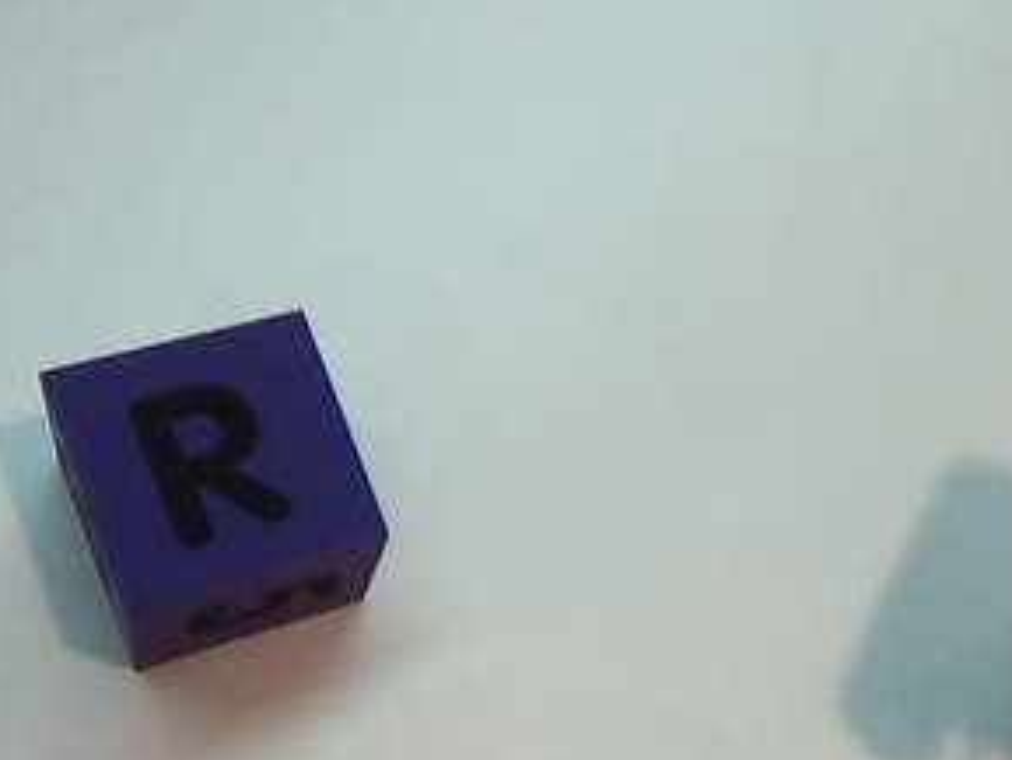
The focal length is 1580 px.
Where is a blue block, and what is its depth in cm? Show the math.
Pixel: (208, 460)
Opposite edges: (86, 521), (350, 440)
Size in pixels = sqrt((350 - 86)**2 + (521 - 440)**2) = 276 px
True size ~ 5.0 cm
Distance from the camera = focal length * true size / size in pixels = 1580 * 5.0 / 276 = 28.6 cm
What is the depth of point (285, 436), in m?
0.309
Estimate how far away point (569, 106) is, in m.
0.408
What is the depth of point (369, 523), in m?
0.310
